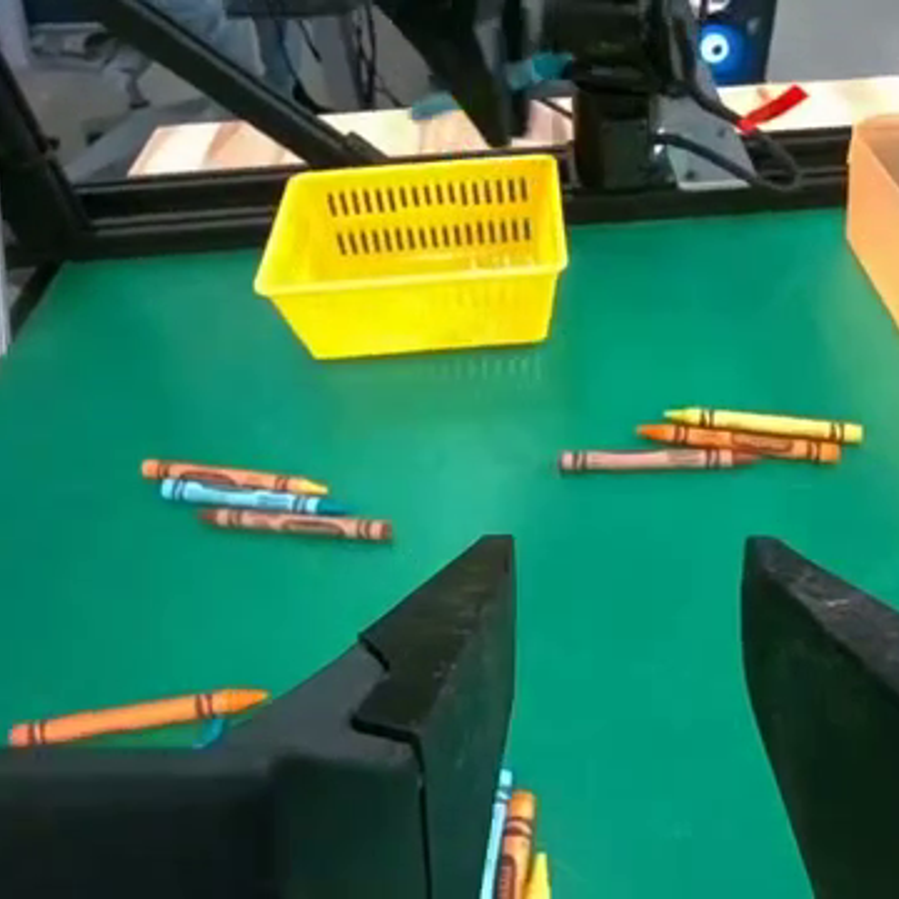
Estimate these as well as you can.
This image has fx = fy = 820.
Q: The orange crayon at x=198, y=707: still ahead of the fingertips after they advance 10 inches in the direction they face?
A: nope
Q: from the fingertips, is the blue crayon at x=186, y=490 under 20 inches away
A: yep
Q: From the wrist cam's point of view, where is the orange crayon at x=198, y=707 relative to the gripper's aim, horizontally and vertically in inches?
A: In the plane normal to the approach direction, the tool must move to align with the orange crayon at x=198, y=707 by 5.9 inches left and 5.7 inches down.
